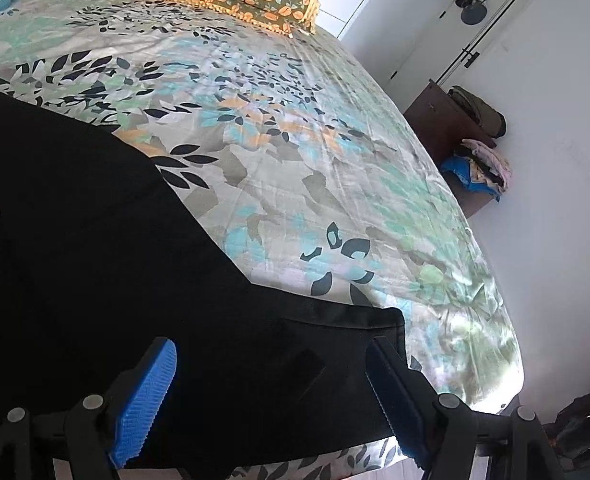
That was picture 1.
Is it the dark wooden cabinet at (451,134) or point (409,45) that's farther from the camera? Point (409,45)
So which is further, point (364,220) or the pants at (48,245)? Point (364,220)
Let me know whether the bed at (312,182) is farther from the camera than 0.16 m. Yes
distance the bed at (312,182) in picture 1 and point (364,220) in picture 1 0.084 m
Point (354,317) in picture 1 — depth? 0.261 m
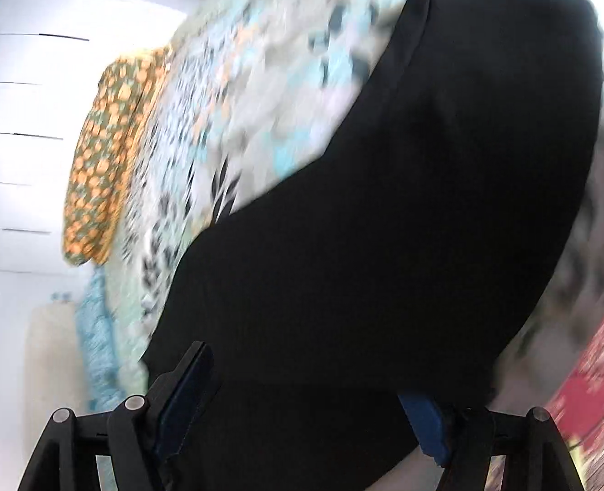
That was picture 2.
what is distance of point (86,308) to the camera 1.056 m
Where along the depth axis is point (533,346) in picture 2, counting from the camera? 0.074 m
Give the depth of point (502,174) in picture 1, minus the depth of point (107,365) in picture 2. 0.574 m
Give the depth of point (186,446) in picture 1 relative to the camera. 0.139 m
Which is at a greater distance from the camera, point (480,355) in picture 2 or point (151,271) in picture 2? Point (151,271) in picture 2
